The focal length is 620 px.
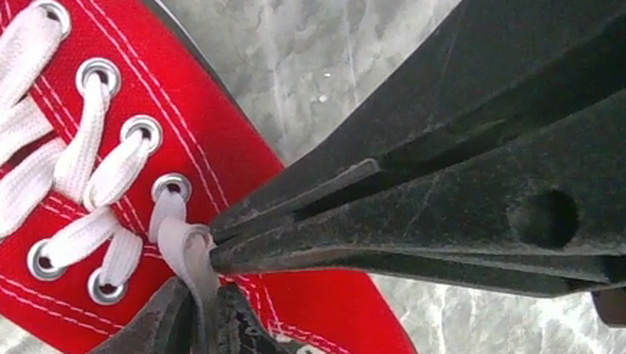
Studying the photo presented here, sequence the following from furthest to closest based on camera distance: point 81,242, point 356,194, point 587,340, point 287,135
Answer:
point 587,340 > point 287,135 > point 81,242 > point 356,194

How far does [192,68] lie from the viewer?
0.496ft

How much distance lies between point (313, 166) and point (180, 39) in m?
0.059

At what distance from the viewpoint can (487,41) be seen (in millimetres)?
91

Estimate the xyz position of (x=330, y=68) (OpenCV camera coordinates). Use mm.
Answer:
(5, -36, 212)

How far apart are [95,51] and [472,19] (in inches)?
3.23

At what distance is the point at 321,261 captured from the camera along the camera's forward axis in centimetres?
13.0

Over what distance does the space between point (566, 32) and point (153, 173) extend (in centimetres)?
9.6

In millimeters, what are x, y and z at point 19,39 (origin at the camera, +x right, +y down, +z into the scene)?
(-60, -28, 123)

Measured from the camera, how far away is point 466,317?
10.38 inches

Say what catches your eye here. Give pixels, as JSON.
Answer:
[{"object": "white lace", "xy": [180, 230]}]

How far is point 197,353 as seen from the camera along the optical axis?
0.144 meters

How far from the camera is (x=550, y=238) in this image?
8.5cm

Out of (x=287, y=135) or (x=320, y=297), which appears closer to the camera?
(x=320, y=297)

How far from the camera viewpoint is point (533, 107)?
8.8cm

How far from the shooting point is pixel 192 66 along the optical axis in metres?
0.152

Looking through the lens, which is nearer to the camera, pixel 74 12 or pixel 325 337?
pixel 74 12

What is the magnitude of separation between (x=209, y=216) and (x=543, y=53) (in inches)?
3.66
